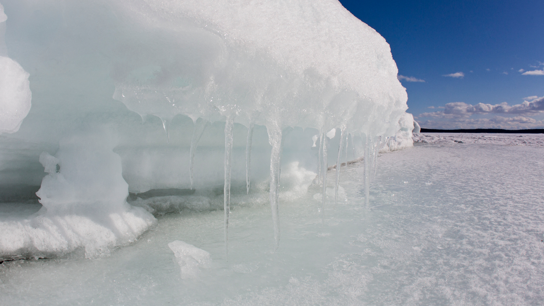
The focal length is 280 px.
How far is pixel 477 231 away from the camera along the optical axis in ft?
4.98

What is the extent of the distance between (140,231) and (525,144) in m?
8.92

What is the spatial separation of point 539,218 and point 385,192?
3.16 ft

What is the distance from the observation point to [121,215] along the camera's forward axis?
146cm

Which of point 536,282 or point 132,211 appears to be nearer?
point 536,282

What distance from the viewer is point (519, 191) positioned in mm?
2330

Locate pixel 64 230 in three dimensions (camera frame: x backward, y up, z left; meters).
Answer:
(-1.30, -0.36, 0.97)

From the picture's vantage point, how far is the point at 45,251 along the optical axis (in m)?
1.26

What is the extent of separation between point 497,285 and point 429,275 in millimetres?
223

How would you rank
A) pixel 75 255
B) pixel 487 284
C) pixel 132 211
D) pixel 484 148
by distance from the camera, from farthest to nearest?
pixel 484 148 → pixel 132 211 → pixel 75 255 → pixel 487 284

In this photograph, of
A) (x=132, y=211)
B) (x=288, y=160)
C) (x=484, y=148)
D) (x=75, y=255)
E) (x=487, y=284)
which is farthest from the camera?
(x=484, y=148)

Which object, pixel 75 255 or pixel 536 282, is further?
pixel 75 255

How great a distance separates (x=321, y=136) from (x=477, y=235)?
969 mm

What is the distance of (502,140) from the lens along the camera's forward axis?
8.31 metres

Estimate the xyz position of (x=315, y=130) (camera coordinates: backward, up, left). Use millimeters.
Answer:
(-2367, 191, -370)

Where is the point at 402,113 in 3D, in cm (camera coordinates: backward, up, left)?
(-206, 29, -96)

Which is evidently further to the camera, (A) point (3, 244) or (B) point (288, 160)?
(B) point (288, 160)

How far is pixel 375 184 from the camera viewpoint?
8.89ft

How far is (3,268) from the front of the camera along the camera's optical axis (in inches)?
45.8

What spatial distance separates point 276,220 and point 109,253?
31.5 inches

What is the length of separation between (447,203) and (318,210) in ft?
3.26

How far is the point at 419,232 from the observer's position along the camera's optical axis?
60.1 inches

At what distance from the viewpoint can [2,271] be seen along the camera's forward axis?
114 centimetres
